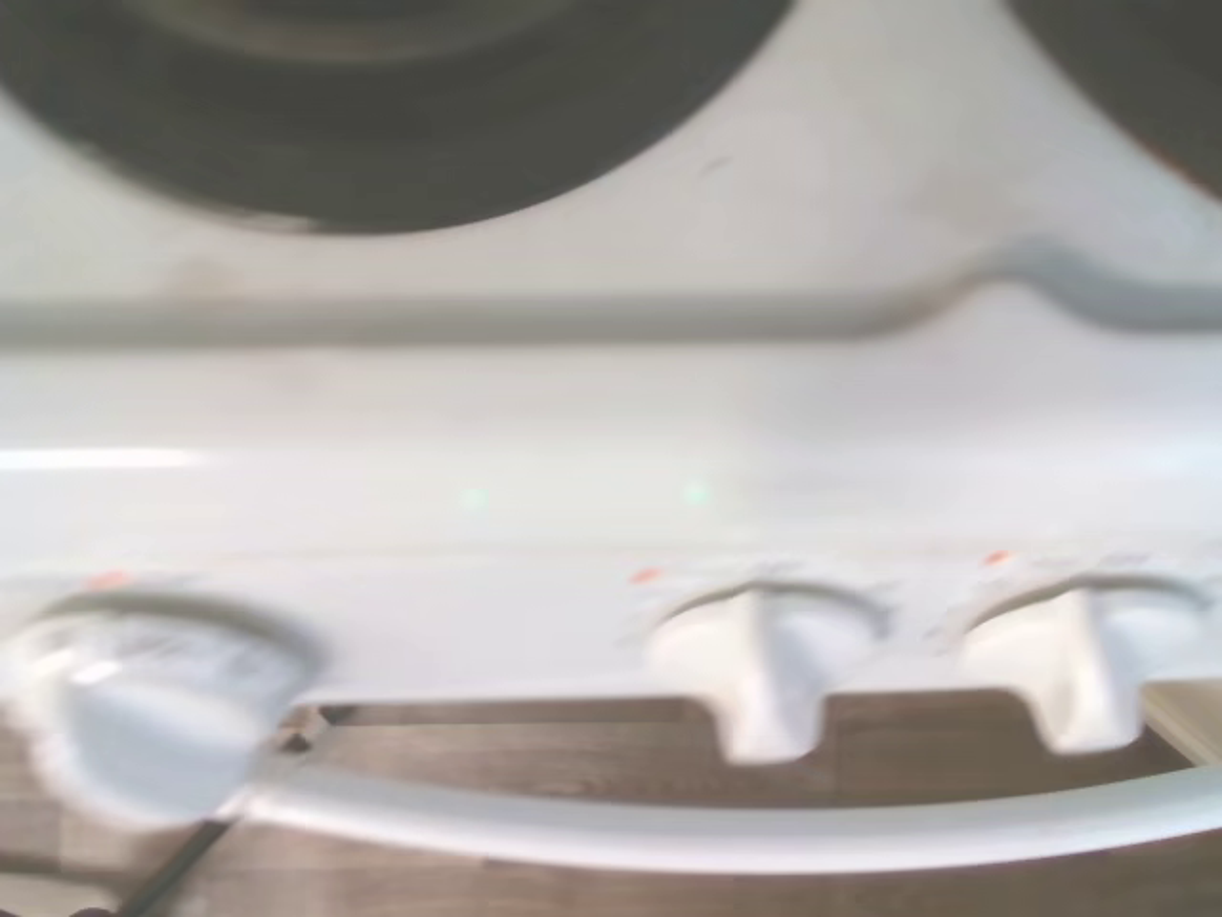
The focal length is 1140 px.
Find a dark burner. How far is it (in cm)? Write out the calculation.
Position in the image: (380, 94)
Endpoints: (33, 116), (688, 116)
Apparent size = 688 - 33 = 655 px
Real size ≈ 11.9 cm
Distance = focal length × real size / apparent size = 1140 × 11.9 / 655 = 20.7 cm
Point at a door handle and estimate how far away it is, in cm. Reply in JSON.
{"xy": [671, 833], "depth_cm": 34.1}
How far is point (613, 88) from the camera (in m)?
0.211
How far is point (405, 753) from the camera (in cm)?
113.9
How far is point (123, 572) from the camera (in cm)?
22.1
